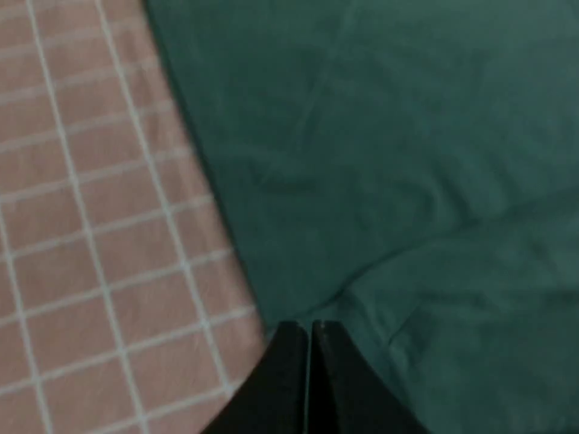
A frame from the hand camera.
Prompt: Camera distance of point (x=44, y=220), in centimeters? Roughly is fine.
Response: 35 centimeters.

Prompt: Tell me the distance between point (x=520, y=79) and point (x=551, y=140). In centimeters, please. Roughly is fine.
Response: 5 centimeters.

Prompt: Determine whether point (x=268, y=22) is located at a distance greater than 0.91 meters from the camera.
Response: No.

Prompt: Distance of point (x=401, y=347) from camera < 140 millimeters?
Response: No.

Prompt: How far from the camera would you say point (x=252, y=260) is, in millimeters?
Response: 337 millimeters.

